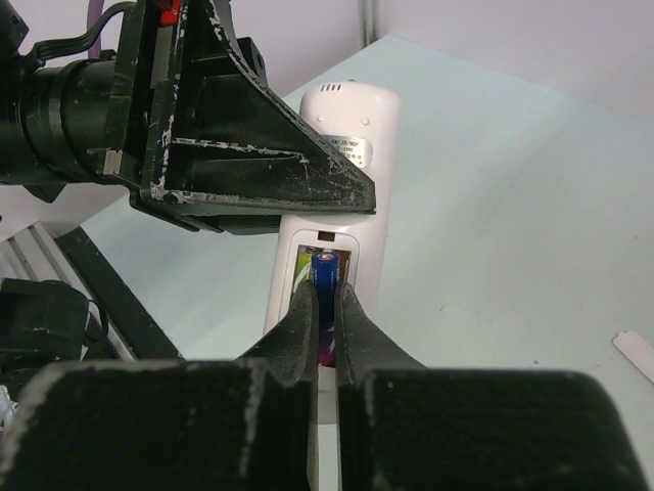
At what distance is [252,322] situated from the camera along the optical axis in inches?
17.78

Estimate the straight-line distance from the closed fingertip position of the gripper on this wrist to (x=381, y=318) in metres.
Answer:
0.30

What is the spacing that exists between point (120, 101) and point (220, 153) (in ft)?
0.14

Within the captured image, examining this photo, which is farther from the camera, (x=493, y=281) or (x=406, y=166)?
(x=406, y=166)

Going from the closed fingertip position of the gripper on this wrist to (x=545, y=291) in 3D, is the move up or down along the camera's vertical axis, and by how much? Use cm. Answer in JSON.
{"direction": "down", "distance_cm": 3.0}

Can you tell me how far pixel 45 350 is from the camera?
31.6 cm

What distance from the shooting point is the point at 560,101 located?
2.054 feet

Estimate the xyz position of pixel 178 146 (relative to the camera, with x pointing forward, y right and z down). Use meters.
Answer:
(0.152, -0.059, -0.039)

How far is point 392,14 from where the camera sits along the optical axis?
2.525ft

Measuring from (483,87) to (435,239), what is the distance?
34.5 centimetres

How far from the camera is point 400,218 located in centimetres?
52.0

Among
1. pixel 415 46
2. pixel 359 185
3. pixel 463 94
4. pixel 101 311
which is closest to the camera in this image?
pixel 359 185

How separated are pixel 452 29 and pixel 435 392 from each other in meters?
0.80

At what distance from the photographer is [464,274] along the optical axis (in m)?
0.46

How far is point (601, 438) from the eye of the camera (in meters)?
0.03

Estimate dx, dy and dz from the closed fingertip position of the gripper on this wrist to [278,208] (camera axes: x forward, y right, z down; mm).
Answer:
(2, -19, -32)

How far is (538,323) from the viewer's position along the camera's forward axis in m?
0.41

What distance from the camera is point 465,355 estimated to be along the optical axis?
40.2cm

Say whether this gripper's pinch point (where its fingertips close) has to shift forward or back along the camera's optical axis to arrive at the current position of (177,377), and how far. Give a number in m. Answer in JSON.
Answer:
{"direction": "back", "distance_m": 0.115}

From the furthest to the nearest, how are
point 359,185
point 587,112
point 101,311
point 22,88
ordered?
point 587,112, point 101,311, point 22,88, point 359,185

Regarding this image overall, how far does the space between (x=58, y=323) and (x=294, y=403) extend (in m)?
0.37

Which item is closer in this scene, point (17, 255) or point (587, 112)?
point (17, 255)

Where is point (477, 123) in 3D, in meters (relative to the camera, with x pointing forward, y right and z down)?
(0.620, 0.227, -0.194)

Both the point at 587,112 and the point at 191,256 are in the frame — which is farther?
the point at 587,112

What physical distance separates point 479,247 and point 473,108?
0.921ft

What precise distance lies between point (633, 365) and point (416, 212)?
28.0cm

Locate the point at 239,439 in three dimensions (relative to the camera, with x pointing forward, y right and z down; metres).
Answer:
(0.032, -0.007, 0.015)
